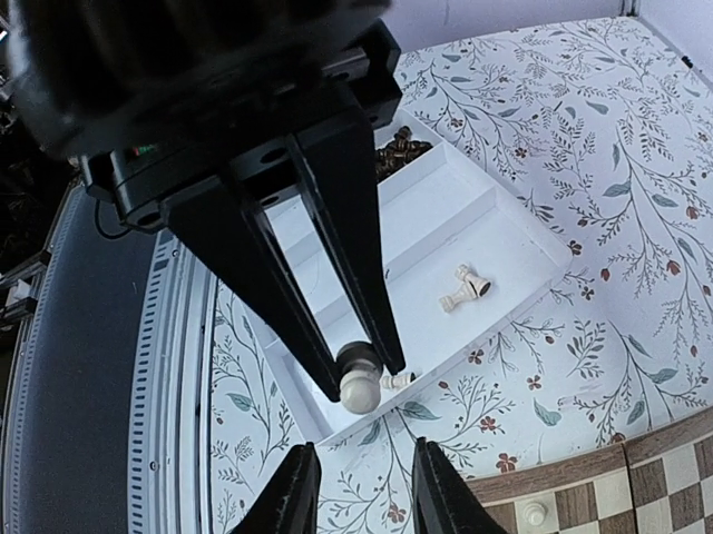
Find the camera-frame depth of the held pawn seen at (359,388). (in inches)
approximately 4.1 inches
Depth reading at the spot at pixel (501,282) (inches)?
approximately 12.6 inches
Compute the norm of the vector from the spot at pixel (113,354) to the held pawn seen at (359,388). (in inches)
approximately 18.8 inches
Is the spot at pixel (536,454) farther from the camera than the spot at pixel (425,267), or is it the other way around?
the spot at pixel (425,267)
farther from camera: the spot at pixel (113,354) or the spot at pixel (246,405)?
the spot at pixel (113,354)
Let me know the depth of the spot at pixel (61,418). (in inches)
approximately 16.4 inches
